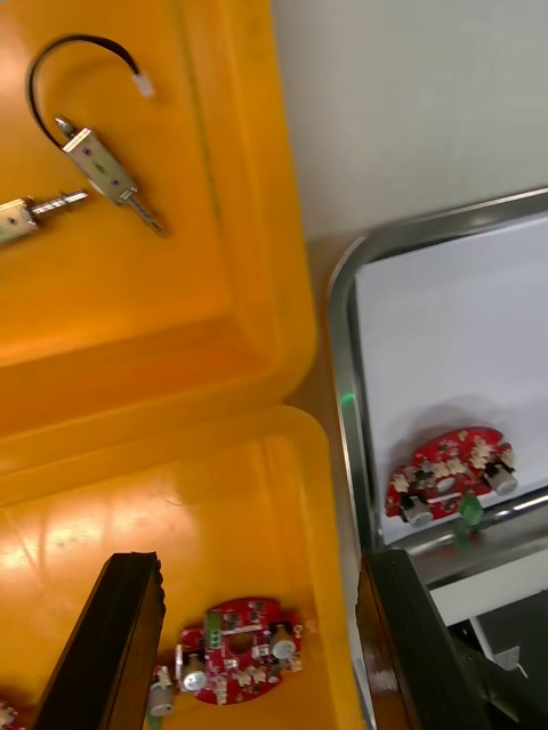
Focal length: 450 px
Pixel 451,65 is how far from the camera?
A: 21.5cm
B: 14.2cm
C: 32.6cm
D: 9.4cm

A

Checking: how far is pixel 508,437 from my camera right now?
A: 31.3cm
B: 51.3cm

A

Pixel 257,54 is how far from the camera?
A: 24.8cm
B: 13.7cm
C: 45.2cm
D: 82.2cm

B

